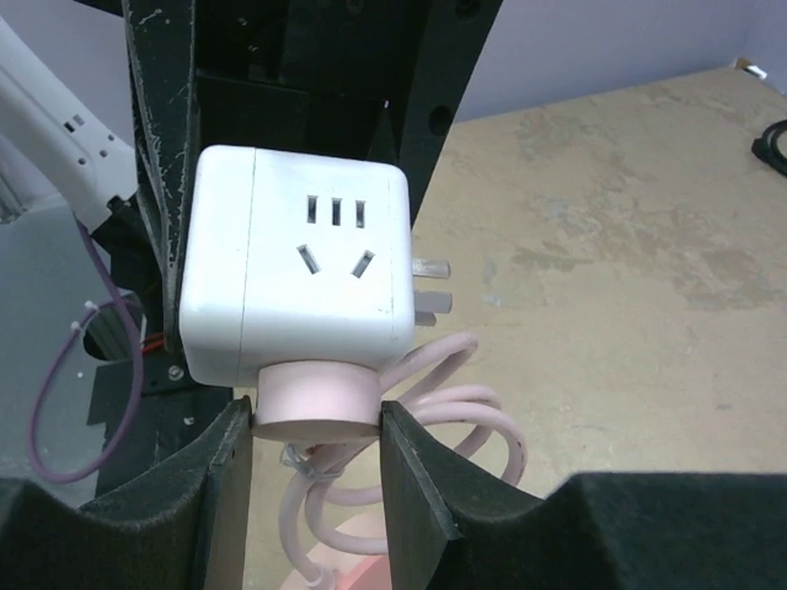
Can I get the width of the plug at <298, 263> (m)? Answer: roughly 0.056 m
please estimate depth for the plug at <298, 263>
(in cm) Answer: I'd say 13.1 cm.
